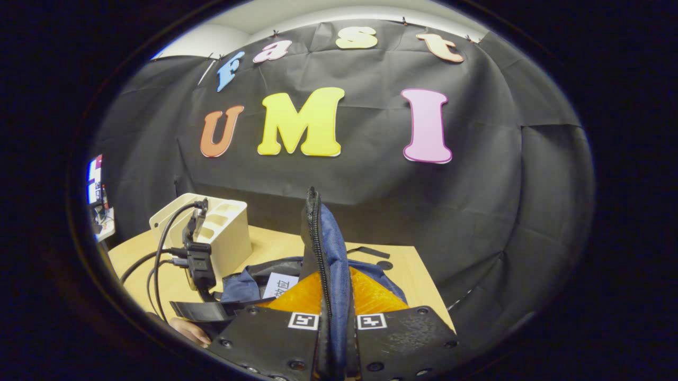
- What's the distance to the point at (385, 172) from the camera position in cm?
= 52.4
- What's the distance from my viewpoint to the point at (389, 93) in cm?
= 46.3
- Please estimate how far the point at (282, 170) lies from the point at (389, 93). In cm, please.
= 50.8
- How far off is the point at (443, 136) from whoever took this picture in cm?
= 43.2
